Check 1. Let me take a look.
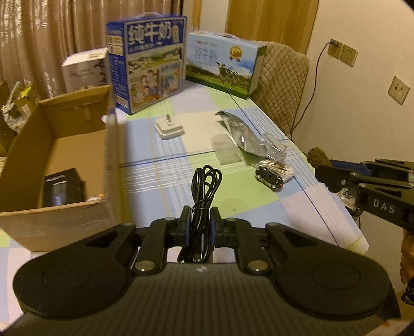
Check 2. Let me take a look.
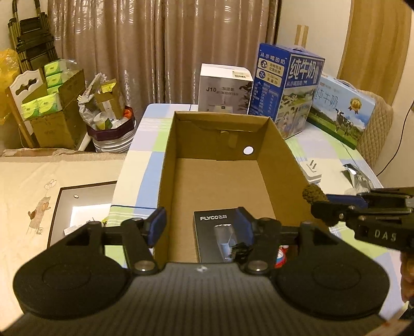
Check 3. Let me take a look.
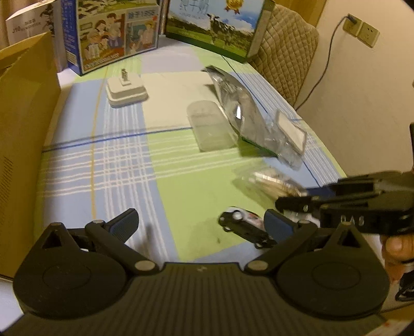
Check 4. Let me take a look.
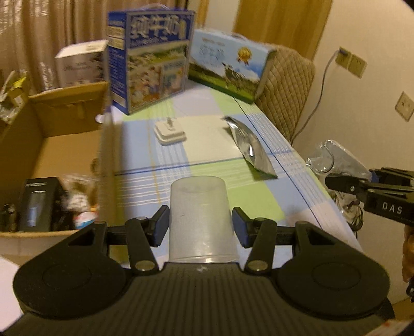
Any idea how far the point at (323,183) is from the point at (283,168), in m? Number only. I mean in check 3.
0.076
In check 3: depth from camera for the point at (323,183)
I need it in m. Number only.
0.259
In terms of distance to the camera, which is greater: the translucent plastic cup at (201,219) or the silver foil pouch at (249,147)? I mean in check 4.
silver foil pouch
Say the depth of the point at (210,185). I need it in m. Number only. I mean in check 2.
0.418
